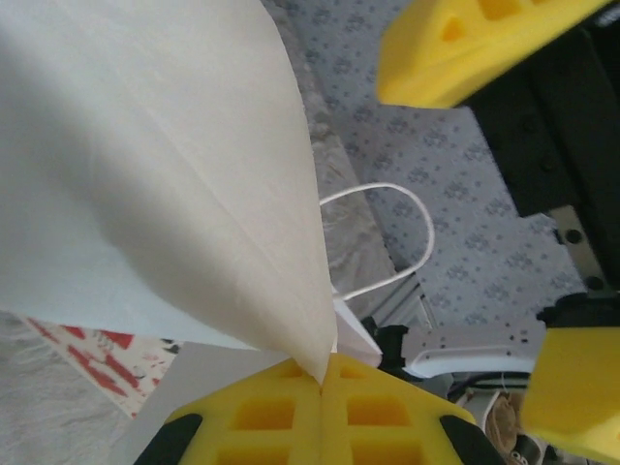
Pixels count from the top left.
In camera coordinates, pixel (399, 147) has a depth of 82.5 cm.
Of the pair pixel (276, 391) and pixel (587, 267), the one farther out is pixel (587, 267).
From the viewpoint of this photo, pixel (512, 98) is 13.8 cm away.
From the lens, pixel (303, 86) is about 77.7 cm away.
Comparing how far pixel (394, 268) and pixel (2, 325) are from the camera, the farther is pixel (394, 268).
